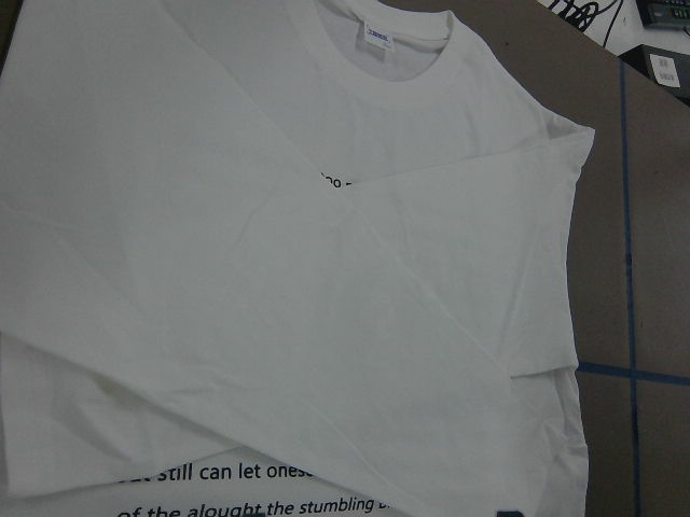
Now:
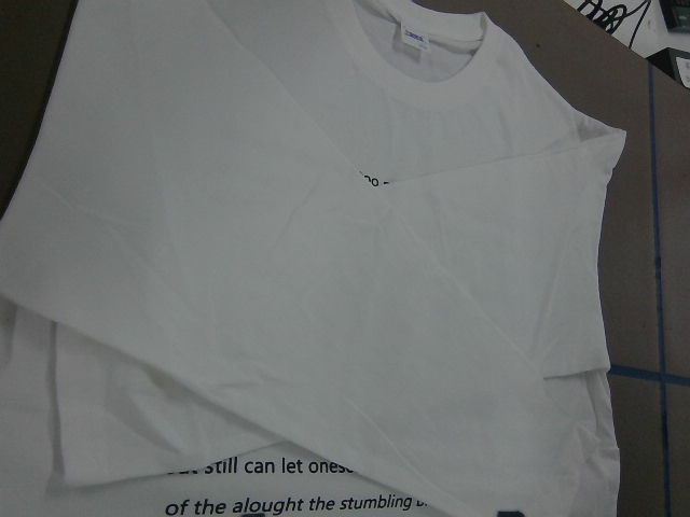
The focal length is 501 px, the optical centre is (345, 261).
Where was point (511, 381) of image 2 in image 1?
[477, 381]
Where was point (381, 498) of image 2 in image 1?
[342, 501]
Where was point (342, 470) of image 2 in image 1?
[301, 474]
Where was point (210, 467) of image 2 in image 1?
[164, 475]
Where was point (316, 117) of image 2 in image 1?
[275, 119]
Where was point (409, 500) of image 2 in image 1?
[371, 502]
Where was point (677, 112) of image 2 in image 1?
[649, 109]
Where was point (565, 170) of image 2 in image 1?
[533, 169]
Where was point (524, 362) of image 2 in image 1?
[490, 362]
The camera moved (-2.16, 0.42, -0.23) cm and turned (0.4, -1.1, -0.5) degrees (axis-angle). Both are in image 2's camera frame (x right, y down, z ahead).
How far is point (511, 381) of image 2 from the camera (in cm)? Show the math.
In image 1: (477, 381)
Lens distortion: small
With the camera's turn undone = (477, 381) rotated by (-0.4, 1.1, 0.5) degrees = (486, 387)
Parallax in x = 486 - 511 = -25 px
Pixels from centre = 486 - 345 = 141 px
Depth = (focal length * move right - pixels from centre * move ahead) / parallax = (501 * (-2.16) - 141 * (-0.23)) / (-25) = (-1082.16 - (-32.43)) / (-25) = -1049.73 / (-25) = 42.0 cm
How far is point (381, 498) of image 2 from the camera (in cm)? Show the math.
In image 1: (342, 501)
Lens distortion: small
With the camera's turn undone = (342, 501) rotated by (-0.4, 1.1, 0.5) degrees = (350, 505)
Parallax in x = 350 - 381 = -31 px
Pixels from centre = 350 - 345 = 5 px
Depth = (focal length * move right - pixels from centre * move ahead) / parallax = (501 * (-2.16) - 5 * (-0.23)) / (-31) = (-1082.16 - (-1.15)) / (-31) = -1081.01 / (-31) = 34.9 cm
